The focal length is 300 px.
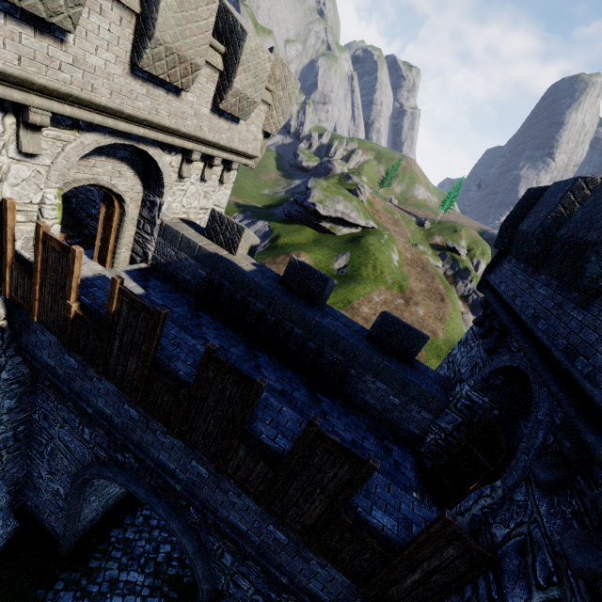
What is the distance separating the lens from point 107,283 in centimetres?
673

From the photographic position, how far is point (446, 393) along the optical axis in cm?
770

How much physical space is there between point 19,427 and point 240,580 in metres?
7.89

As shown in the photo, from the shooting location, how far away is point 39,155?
19.4 feet

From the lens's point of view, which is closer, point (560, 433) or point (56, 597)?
point (560, 433)

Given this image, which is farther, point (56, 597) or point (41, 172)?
point (56, 597)

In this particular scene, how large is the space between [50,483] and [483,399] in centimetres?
1336

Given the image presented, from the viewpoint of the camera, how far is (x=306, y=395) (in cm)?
800

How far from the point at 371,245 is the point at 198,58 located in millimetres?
39886

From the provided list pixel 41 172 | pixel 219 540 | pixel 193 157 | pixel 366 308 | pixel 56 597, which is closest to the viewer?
pixel 41 172

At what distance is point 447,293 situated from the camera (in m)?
43.7

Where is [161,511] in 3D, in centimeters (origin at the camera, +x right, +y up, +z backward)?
(-342, -515, -738)

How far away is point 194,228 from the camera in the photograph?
9914 millimetres

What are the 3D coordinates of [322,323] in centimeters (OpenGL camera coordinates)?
(57, -60, -812)

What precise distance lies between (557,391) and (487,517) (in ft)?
6.85

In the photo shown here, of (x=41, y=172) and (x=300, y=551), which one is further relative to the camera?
(x=41, y=172)

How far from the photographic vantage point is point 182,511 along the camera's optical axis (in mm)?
7391

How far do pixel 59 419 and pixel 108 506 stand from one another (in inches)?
236

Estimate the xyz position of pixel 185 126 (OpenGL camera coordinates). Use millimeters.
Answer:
(-3000, 4542, -7836)

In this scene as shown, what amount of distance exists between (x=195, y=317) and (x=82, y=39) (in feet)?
20.3

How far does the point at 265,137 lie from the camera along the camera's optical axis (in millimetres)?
10961

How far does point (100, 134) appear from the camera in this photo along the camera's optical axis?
655 centimetres

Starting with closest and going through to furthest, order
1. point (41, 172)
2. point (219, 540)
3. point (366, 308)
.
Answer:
point (41, 172) < point (219, 540) < point (366, 308)
